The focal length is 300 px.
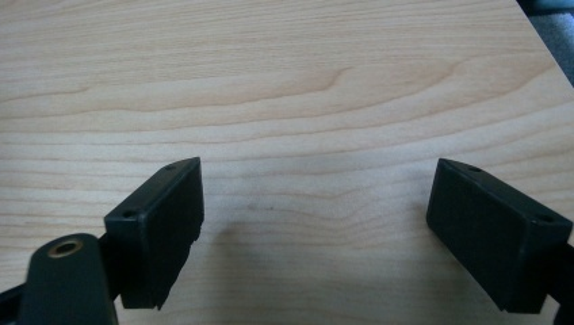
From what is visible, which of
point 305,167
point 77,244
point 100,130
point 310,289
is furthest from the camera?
point 100,130

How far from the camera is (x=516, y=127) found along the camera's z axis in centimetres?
11.7

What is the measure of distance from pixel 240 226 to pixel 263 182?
1.9cm

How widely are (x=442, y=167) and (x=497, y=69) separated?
83 mm

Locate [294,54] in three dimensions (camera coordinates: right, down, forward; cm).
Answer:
(0.4, -5.5, 15.0)

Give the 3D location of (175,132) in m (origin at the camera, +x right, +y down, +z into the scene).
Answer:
(-0.050, -0.014, 0.133)

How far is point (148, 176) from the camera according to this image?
12.3 cm

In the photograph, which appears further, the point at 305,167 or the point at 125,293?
the point at 305,167

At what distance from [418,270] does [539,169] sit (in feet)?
0.201

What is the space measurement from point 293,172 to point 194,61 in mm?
86

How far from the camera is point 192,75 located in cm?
15.0

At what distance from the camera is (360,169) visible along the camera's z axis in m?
0.115

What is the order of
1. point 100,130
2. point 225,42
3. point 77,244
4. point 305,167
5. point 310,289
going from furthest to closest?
point 225,42 > point 100,130 > point 305,167 > point 310,289 > point 77,244

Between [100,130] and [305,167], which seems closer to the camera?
[305,167]

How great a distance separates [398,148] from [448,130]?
0.074ft

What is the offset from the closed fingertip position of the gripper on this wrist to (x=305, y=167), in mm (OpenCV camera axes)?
(-1, -4, 5)

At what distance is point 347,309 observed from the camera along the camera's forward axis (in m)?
0.094

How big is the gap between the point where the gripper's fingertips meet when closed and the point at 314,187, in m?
0.004

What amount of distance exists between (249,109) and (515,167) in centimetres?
10.9

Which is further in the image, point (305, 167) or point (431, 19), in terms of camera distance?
point (431, 19)

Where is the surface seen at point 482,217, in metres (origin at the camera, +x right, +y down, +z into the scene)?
(0.047, 0.013, 0.070)

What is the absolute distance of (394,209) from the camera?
0.107 metres

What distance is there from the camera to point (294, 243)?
104mm

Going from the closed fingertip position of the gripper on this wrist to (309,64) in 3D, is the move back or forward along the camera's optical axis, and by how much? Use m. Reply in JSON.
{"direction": "forward", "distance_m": 0.033}

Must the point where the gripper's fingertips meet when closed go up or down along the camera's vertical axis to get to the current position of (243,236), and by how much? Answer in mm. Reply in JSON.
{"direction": "down", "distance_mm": 20}

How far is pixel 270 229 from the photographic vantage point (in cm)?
10.7

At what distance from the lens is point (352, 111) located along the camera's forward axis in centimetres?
12.9
